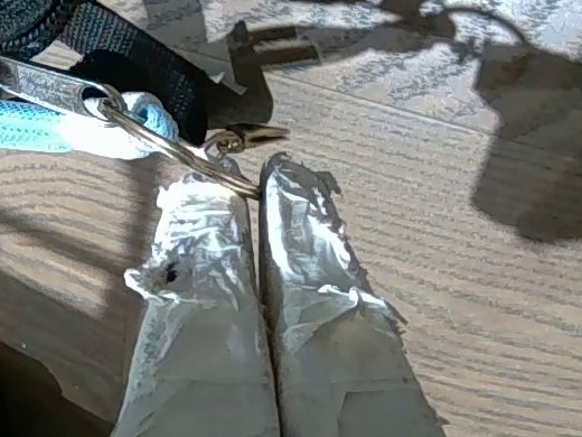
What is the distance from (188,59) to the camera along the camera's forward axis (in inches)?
11.59

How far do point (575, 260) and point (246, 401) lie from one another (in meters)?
0.220

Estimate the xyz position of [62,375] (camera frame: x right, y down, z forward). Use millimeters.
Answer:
(-134, 92, 408)

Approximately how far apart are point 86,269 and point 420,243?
17.3cm

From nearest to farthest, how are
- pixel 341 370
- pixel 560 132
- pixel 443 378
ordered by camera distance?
pixel 341 370, pixel 560 132, pixel 443 378

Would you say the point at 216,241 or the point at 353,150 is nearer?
the point at 216,241

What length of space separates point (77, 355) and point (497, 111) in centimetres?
26.0

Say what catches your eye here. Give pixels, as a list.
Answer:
- ring (184, 152)

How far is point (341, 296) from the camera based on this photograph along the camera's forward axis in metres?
0.090

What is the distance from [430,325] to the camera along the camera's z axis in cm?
30.4

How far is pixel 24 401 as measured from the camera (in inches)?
17.07

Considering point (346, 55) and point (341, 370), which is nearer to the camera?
point (341, 370)

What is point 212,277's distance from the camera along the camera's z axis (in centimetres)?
9.1

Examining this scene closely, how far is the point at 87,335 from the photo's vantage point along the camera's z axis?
386mm

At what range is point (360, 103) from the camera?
27.6 cm

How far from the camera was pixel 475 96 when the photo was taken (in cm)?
26.0

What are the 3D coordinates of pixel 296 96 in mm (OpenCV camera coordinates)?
(1, -47, 284)

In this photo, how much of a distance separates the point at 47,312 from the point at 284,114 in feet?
0.631
